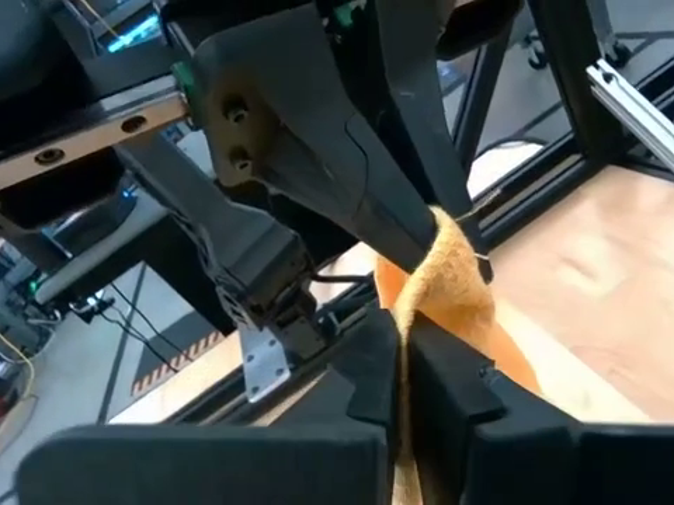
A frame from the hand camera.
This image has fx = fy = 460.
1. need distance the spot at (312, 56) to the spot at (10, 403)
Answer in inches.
165.3 in
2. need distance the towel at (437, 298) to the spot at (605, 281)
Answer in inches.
12.5 in
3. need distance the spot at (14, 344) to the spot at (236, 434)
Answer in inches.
189.7 in
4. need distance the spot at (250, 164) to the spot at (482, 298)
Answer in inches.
2.8 in
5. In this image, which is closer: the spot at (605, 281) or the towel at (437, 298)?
the towel at (437, 298)
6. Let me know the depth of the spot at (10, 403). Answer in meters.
3.382 m
